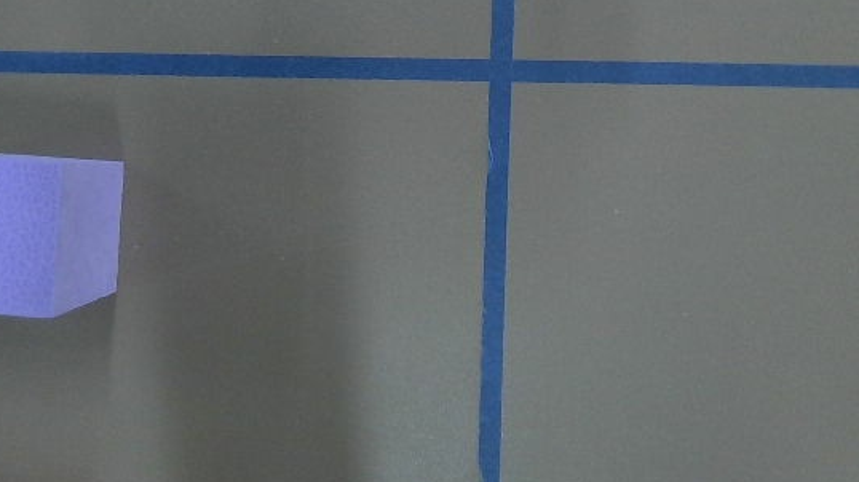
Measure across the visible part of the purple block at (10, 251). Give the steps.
Real span ≈ 6.1 cm
Edge pixels: (7, 314), (17, 154)
Span in pixels = √((17 − 7)² + (314 − 154)²) = 160 px
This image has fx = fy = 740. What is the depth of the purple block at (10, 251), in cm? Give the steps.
Distance from the camera = focal length × real span ÷ span in pixels = 740 × 6.1 ÷ 160 = 28.2 cm
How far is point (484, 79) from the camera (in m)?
0.334
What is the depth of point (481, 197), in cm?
33.6
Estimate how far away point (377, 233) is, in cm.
33.8
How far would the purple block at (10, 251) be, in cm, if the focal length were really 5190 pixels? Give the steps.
Distance from the camera = focal length × real span ÷ span in pixels = 5190 × 6.1 ÷ 160 = 197.9 cm
